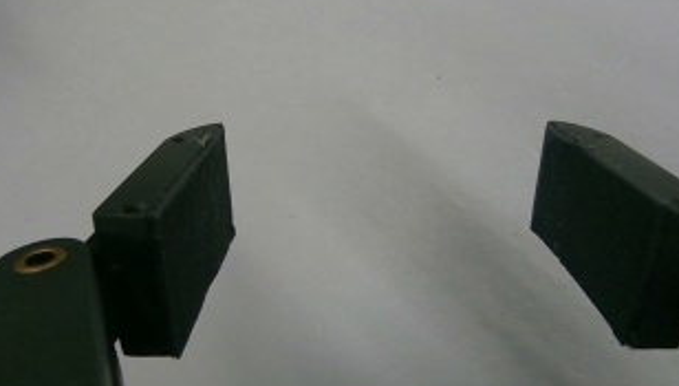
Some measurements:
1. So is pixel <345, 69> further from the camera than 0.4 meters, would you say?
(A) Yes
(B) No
(B) No
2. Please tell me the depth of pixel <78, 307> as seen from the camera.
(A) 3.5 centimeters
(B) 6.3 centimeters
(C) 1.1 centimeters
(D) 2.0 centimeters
(B) 6.3 centimeters
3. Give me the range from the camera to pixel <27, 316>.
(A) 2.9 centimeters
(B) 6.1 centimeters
(B) 6.1 centimeters
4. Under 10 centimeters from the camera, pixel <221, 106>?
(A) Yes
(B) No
(B) No
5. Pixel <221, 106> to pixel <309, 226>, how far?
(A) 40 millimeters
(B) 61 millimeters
(B) 61 millimeters
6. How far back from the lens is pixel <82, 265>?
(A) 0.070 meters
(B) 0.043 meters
(A) 0.070 meters
